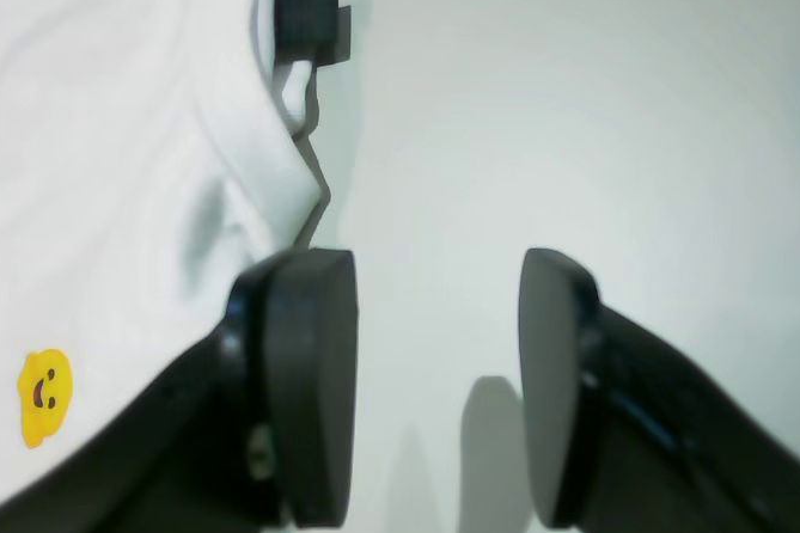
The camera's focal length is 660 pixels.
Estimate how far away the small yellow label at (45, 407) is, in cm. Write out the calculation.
Actual span: about 3.1 cm
Endpoints: (45, 350), (45, 439)
Span in pixels = 439 - 350 = 89 px
Distance = focal length * actual span / span in pixels = 660 * 3.1 / 89 = 23.0 cm
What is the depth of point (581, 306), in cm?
8.7
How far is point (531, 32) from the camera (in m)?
0.20
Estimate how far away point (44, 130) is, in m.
0.24
